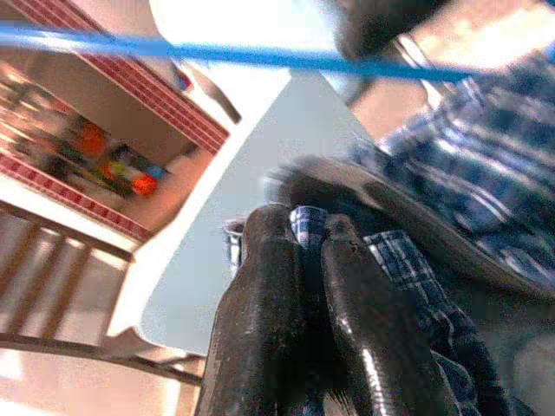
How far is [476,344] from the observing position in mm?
99

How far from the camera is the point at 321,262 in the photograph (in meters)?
0.073

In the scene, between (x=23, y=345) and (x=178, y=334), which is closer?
(x=178, y=334)

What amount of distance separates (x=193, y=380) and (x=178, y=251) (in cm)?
88.7

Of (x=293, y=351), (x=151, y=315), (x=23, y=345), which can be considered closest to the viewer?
(x=293, y=351)

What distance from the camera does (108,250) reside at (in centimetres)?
112.7

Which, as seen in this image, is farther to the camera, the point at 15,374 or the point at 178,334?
the point at 15,374

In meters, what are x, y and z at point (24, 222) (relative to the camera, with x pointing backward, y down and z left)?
(-1.045, 0.043, 0.760)

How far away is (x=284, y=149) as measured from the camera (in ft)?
1.412

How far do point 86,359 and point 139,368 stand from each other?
15.9cm

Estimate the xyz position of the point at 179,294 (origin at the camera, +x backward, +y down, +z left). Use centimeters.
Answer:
(-40.2, 9.9, 11.5)

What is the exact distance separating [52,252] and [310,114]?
0.967m

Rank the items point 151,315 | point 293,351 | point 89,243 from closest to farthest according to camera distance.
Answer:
point 293,351
point 151,315
point 89,243

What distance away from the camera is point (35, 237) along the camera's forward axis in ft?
3.387

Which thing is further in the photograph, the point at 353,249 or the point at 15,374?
the point at 15,374

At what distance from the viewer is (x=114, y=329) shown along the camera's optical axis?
0.980m

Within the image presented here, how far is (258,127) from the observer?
417 millimetres

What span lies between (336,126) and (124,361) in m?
0.884

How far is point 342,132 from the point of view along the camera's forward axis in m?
0.463

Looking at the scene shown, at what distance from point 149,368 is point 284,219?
110.8 cm

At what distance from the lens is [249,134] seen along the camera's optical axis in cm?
41.2

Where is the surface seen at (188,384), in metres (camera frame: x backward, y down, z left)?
(-1.152, 0.581, 0.299)

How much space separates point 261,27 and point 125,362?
916 mm
